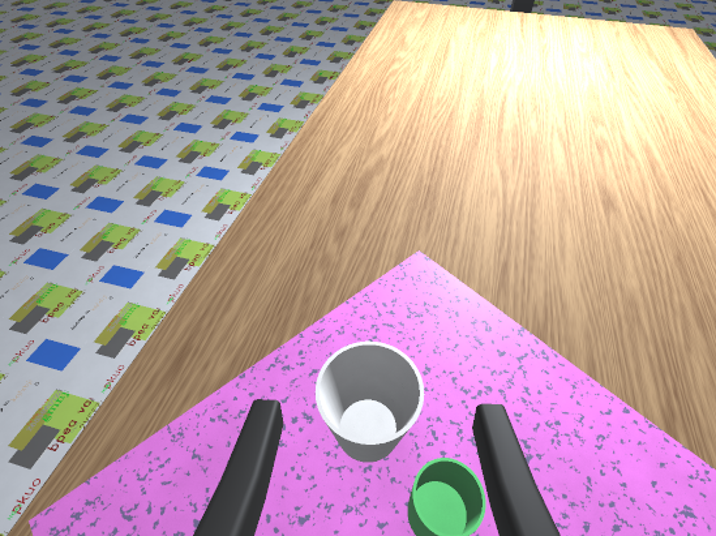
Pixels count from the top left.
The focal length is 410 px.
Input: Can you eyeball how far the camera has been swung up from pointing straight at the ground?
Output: 42 deg
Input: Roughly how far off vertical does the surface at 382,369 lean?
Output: 9 deg
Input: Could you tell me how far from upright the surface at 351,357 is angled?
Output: 9 deg
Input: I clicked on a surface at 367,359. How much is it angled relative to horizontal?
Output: 81 deg
